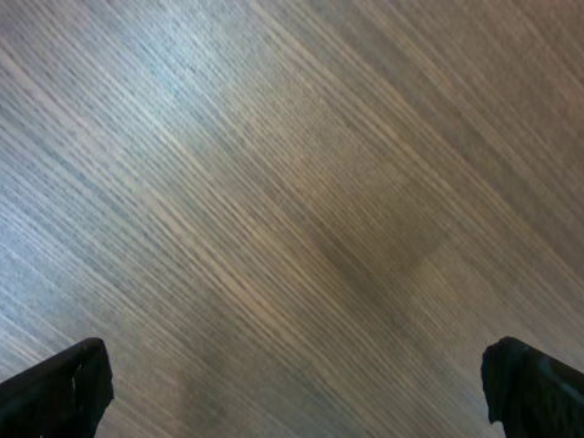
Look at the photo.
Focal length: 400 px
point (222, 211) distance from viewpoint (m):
0.186
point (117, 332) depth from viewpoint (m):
0.188
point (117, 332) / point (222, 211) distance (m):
0.076
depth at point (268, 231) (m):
0.188
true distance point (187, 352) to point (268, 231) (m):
0.070
